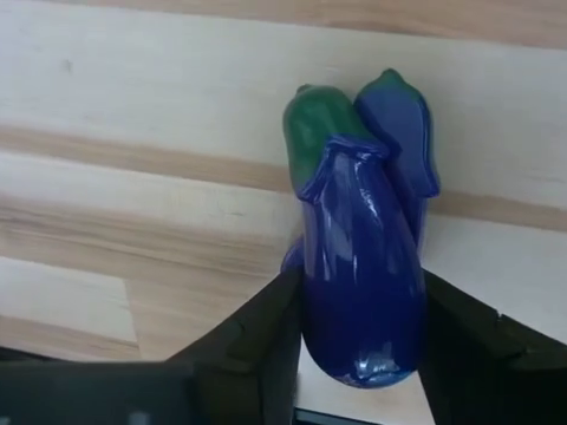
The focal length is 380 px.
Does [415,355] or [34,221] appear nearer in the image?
[415,355]

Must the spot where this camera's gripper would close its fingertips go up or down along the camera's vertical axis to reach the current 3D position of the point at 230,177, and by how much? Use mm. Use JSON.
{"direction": "up", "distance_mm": 29}

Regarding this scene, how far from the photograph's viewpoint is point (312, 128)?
0.266 feet

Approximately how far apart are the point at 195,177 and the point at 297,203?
31 mm

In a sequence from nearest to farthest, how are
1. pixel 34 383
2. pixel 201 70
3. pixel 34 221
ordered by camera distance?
pixel 34 383
pixel 201 70
pixel 34 221

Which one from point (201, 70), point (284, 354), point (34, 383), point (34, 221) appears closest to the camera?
point (34, 383)

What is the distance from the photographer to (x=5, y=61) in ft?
0.366

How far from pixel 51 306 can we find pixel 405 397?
14.2 centimetres

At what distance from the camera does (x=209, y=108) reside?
0.103 meters

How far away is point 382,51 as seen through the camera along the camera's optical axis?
87mm

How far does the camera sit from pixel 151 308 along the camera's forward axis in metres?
0.146

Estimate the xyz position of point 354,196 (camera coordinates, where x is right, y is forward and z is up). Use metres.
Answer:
(0.015, 0.078, 0.003)

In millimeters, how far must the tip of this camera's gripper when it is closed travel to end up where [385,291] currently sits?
29

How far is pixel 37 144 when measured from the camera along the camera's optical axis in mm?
122

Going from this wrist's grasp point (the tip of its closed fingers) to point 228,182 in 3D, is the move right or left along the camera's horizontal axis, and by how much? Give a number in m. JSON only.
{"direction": "left", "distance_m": 0.035}

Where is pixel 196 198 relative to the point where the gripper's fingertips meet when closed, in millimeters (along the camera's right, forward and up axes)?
(-46, 10, 23)

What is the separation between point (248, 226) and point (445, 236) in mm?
58

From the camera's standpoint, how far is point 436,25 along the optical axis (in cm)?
8.1

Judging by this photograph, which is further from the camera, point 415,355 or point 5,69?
point 5,69

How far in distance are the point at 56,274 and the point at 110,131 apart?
0.067 m

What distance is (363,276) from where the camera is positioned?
0.079m

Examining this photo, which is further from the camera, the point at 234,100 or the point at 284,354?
the point at 234,100

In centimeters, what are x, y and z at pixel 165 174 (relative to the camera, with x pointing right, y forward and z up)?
(-3.4, 11.6, 1.1)

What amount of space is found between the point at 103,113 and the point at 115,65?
0.58 inches

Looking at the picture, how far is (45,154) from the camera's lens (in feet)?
0.405

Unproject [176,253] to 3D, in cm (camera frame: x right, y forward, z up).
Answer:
(-3.5, 13.0, -1.3)

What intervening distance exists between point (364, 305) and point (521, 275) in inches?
2.23
